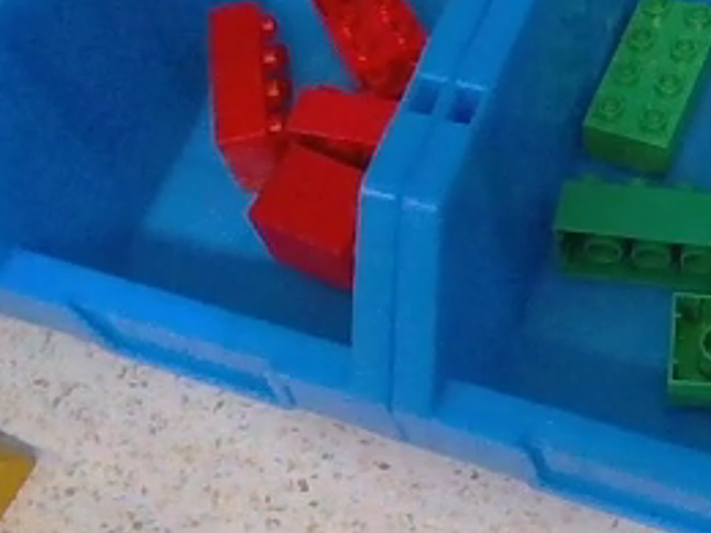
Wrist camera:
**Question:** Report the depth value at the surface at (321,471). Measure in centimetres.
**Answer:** About 36.0 centimetres.

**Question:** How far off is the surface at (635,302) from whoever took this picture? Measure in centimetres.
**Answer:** Estimated at 35.9 centimetres.

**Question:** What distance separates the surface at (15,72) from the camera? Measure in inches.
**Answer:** It's about 13.7 inches away.

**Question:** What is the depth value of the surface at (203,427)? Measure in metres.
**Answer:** 0.378 metres.

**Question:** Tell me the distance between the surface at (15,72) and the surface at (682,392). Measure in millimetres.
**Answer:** The distance is about 228 millimetres.

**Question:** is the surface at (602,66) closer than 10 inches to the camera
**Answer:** no

